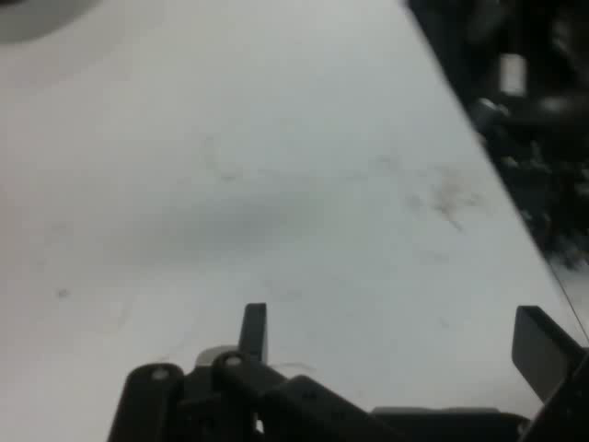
Along the viewing direction, how far away is pixel (205,188)?
Answer: 0.344 m
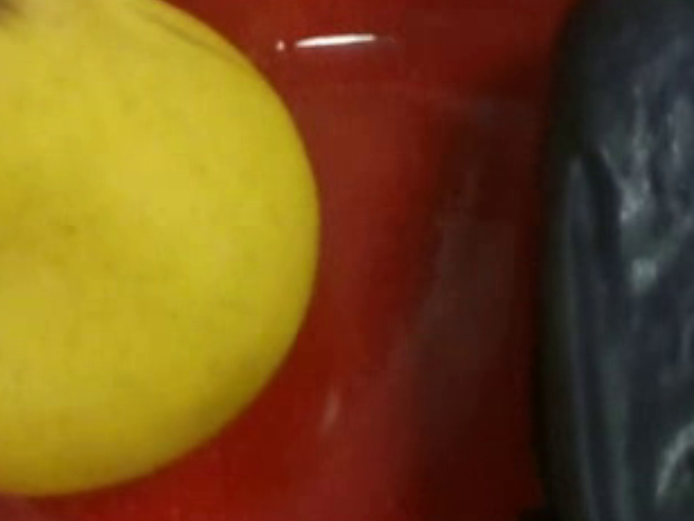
Along the viewing direction, how far away is pixel (197,407)?
Answer: 0.185 m
